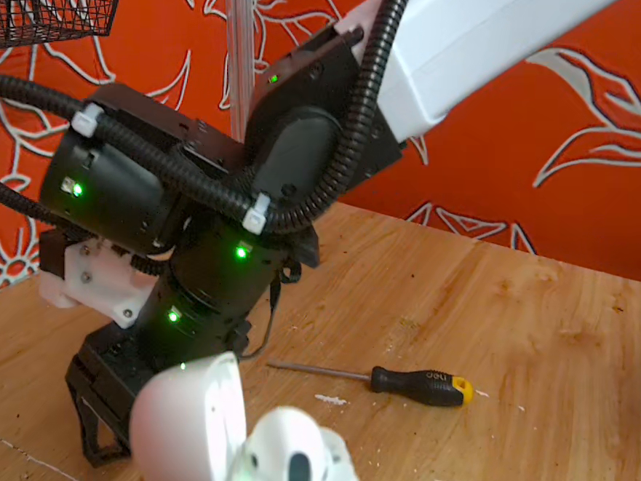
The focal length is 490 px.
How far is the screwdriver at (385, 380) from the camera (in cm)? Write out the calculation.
True size ≈ 18.8 cm
Opposite edges: (268, 364), (473, 393)
Size in pixels = √((473 - 268)² + (393 - 364)²) = 207 px
Depth = focal length · true size / size in pixels = 490 · 18.8 / 207 = 44.5 cm
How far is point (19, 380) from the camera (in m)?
0.464
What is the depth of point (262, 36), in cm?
87.3
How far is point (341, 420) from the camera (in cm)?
42.4
